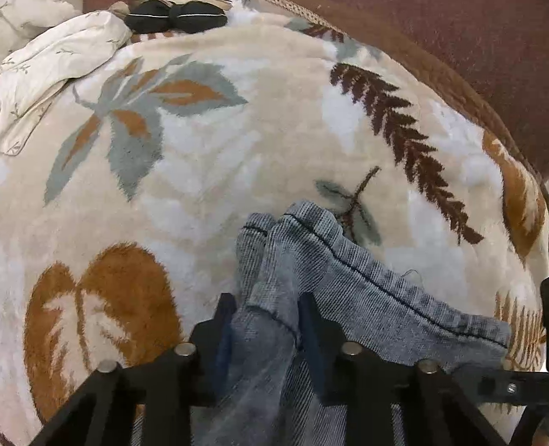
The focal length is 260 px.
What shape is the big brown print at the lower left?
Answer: Rounded, like a lobed leaf.
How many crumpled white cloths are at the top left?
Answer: One.
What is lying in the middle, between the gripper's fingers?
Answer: It is a crumpled piece of dark grey cloth with stitched edges.
Relative to the camera, is the point at (482, 273) nearer than the point at (276, 409)? True or false?
Answer: false
distance from camera to the point at (78, 67) (inches)? Roughly is fine.
Answer: It's about 6 inches away.
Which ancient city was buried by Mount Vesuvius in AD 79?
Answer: Pompeii.
What depth would a depth sensor at the camera report for the leaf-patterned fleece blanket at pixel (181, 196) (inches)? Roughly is fine.
Answer: The depth is 6 inches.
